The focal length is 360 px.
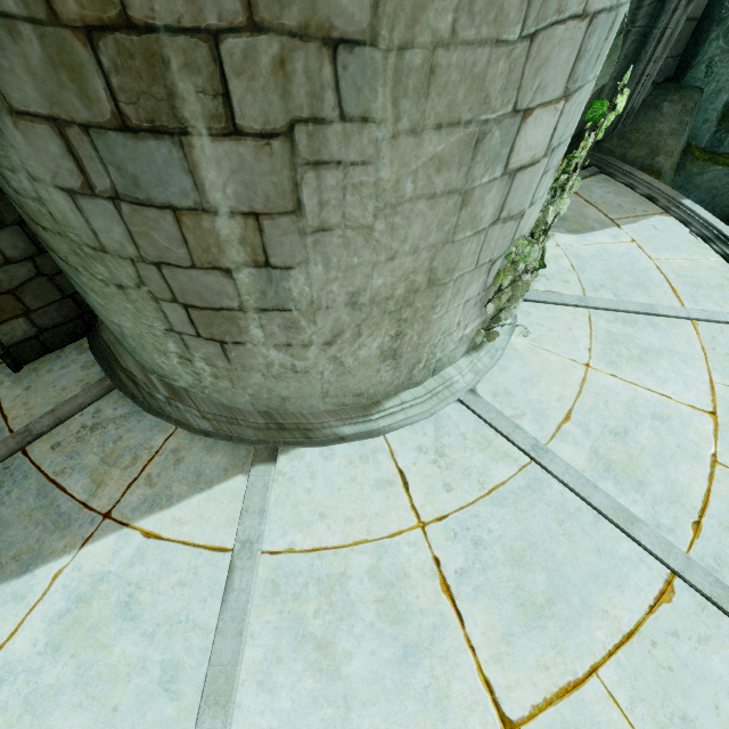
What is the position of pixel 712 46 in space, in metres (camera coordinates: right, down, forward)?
(6.37, -5.82, 6.67)

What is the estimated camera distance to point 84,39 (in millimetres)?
1510

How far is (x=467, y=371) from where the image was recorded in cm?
436

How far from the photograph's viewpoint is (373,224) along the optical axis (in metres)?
2.27

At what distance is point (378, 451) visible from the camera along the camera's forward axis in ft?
12.6

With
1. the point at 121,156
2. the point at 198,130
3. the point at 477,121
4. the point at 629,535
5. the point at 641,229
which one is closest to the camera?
the point at 198,130

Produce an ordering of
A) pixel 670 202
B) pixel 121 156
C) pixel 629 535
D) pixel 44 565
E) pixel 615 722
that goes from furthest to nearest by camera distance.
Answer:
pixel 670 202 > pixel 629 535 > pixel 44 565 > pixel 615 722 > pixel 121 156

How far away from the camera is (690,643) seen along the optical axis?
2920 mm

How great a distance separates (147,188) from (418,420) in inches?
124

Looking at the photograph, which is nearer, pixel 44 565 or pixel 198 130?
pixel 198 130

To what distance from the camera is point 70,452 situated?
3715 millimetres

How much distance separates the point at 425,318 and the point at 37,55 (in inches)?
107

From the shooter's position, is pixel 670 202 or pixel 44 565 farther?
pixel 670 202

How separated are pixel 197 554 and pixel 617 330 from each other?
18.7ft

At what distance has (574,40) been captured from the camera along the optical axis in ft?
6.70

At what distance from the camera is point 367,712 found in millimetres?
2609

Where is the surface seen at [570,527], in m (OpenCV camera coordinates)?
(1.93, 1.54, 3.43)

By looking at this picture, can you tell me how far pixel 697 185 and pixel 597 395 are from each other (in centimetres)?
738

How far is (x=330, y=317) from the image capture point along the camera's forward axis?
282cm

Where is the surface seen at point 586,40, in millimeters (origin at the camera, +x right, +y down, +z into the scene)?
(1282, -1875, 2109)

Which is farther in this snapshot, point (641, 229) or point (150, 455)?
point (641, 229)

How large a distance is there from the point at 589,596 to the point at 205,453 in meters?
3.76

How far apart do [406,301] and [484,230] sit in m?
0.79
